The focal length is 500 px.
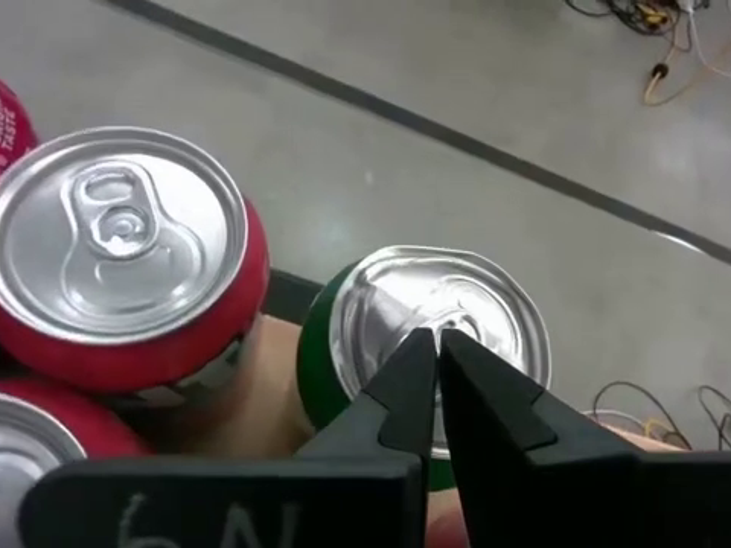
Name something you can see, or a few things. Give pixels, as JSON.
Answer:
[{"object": "green can", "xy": [437, 329]}]

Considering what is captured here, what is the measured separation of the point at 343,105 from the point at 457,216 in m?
0.510

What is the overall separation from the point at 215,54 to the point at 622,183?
4.730ft

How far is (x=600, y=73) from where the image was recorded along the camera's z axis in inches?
76.35

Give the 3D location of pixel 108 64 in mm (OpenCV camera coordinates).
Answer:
(-734, -602, 1457)

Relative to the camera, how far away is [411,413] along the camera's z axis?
0.221 feet

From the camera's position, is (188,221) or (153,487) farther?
(188,221)

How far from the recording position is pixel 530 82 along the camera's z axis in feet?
5.983

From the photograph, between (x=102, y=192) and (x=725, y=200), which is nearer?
(x=102, y=192)

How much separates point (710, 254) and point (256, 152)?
1583 mm

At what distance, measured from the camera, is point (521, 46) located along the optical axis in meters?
1.897

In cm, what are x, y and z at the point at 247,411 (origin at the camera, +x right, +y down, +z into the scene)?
(-4.9, 5.8, 21.1)

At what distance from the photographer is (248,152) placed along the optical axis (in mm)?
1433

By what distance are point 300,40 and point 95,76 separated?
2.072 feet

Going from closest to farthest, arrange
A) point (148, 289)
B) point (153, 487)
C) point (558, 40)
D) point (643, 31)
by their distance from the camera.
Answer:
1. point (153, 487)
2. point (148, 289)
3. point (558, 40)
4. point (643, 31)

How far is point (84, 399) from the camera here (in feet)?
0.341

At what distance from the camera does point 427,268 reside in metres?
0.124

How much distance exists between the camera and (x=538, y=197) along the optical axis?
1601 millimetres
